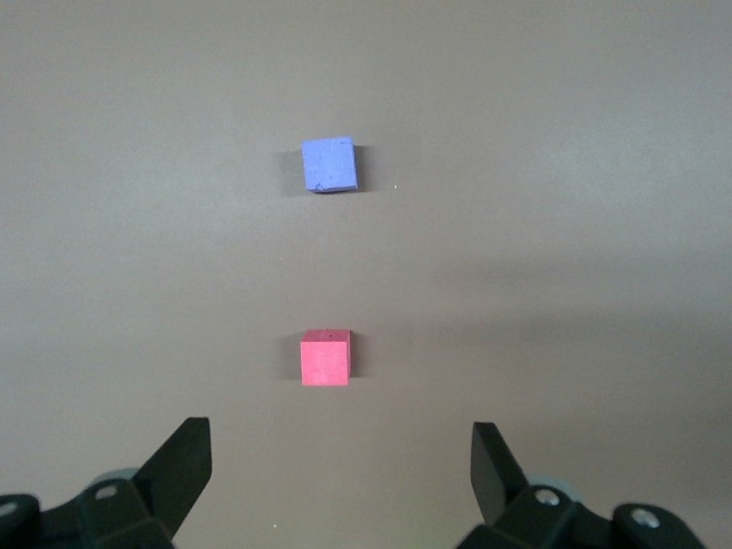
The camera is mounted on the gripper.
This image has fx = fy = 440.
check: width of the purple cube at column 328, row 159 < 3.7 centimetres? Return a boolean.

False

